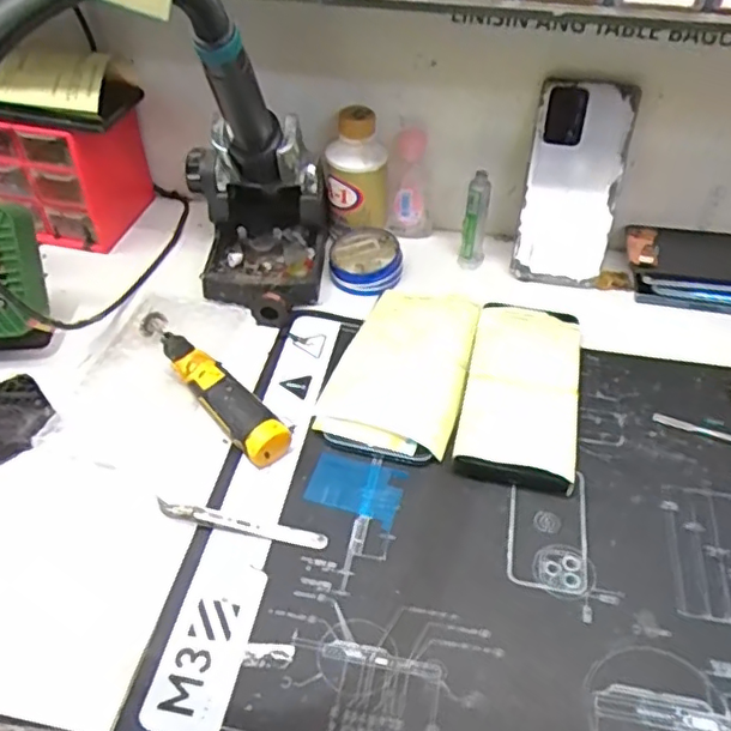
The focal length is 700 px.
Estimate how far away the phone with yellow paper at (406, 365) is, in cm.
52.6
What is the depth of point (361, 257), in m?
0.596
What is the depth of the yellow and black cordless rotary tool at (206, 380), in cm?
50.6
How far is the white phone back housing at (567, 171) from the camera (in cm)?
57.5
